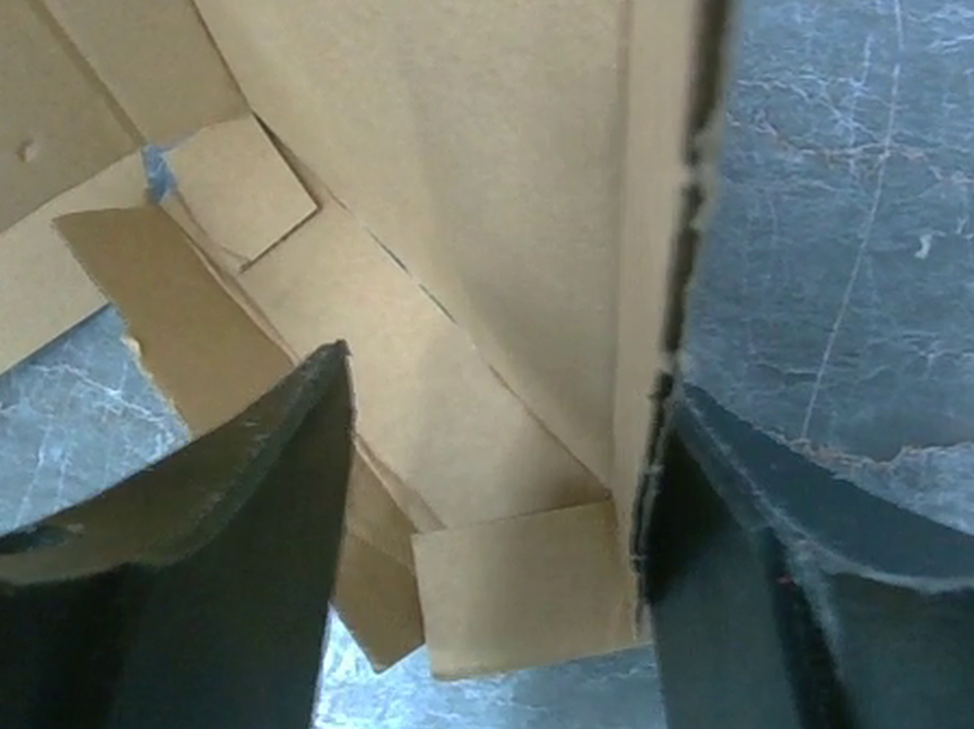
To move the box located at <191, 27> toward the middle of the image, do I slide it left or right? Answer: right
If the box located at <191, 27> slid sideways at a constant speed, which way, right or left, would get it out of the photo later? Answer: right
